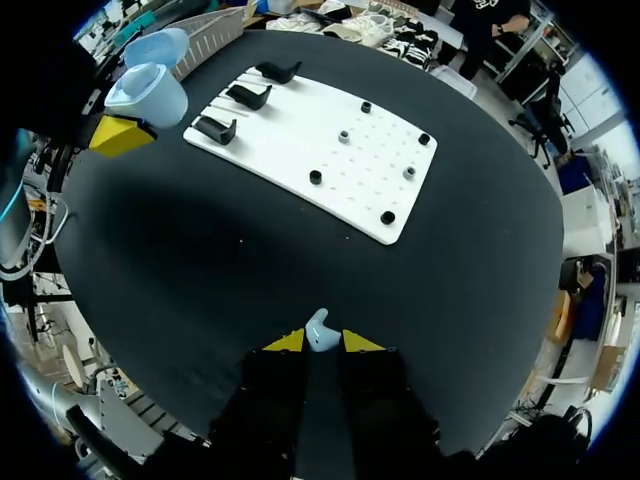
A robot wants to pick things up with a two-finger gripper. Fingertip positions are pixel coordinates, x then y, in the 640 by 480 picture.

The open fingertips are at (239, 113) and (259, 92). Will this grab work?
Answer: Yes

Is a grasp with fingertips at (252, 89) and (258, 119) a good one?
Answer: No

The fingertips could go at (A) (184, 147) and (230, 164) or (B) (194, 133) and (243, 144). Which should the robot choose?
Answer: B

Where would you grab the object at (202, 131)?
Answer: [[208, 149], [229, 121]]

